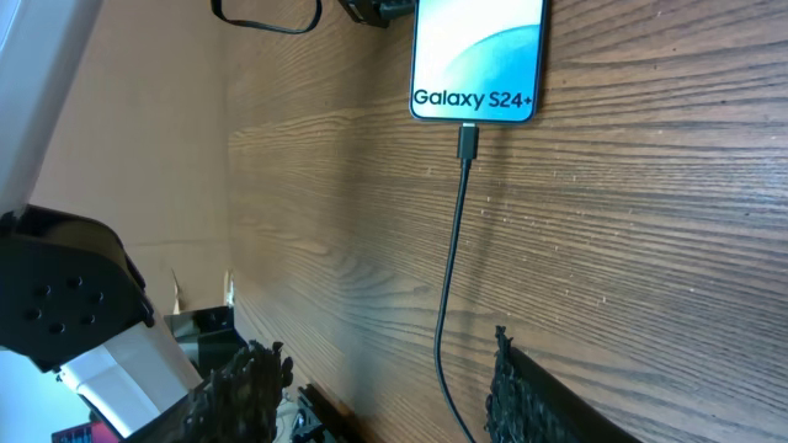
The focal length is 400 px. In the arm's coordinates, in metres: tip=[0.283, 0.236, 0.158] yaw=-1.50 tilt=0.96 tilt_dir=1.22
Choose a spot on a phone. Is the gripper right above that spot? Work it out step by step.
Phone: at (477, 42)
Going straight down, the gripper lands at: (663, 274)
Offset right in the picture ≈ -0.094 m
Offset up in the picture ≈ 0.129 m
Picture right, in the arm's axes = (cos(yaw), sin(yaw)) = (cos(-1.50), sin(-1.50)) = (0.071, -0.997)
Picture up, in the arm's axes = (-sin(yaw), cos(yaw)) = (0.997, 0.071)
Move = offset right · picture right + offset up · picture up = -0.094 · (0.071, -0.997) + 0.129 · (0.997, 0.071) = (0.122, 0.103) m
New position = tip + move = (0.283, 0.236) + (0.122, 0.103) = (0.405, 0.339) m
Distance to move = √(0.122² + 0.103²) = 0.160 m
Lined up (within 0.02 m)? 0.160 ≥ 0.02, so no
